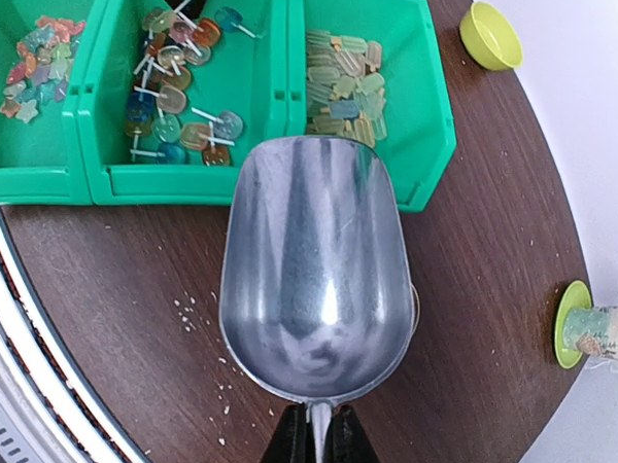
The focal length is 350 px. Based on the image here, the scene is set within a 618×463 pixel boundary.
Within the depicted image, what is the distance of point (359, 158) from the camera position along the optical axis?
113mm

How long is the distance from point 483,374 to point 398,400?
141 mm

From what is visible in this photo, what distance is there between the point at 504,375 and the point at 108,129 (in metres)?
0.525

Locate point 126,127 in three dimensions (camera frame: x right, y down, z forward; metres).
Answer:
(-0.134, -0.076, 0.224)

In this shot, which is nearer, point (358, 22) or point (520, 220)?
point (358, 22)

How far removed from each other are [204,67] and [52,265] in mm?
206

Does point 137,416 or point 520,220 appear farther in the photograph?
point 520,220

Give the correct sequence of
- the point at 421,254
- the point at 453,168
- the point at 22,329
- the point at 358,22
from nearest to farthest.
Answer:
the point at 22,329, the point at 358,22, the point at 421,254, the point at 453,168

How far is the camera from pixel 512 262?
1.389 feet

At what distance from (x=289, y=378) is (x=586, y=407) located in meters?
0.738

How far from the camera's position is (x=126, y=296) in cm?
25.4

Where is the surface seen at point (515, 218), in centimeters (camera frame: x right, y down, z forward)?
(29.1, -1.8, 43.4)

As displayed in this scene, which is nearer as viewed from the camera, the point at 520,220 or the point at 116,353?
the point at 116,353

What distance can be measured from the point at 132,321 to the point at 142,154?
0.133 meters

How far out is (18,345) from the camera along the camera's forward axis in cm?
21.1

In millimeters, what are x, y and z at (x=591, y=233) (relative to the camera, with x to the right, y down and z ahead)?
(523, 3, 499)

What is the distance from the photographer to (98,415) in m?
0.232

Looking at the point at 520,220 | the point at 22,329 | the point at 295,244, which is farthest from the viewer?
the point at 520,220

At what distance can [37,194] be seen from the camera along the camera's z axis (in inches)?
7.27

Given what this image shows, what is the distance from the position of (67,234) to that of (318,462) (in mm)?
267

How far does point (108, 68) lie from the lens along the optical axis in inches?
6.84

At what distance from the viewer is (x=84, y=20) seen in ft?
0.731

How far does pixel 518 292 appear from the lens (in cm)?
42.6
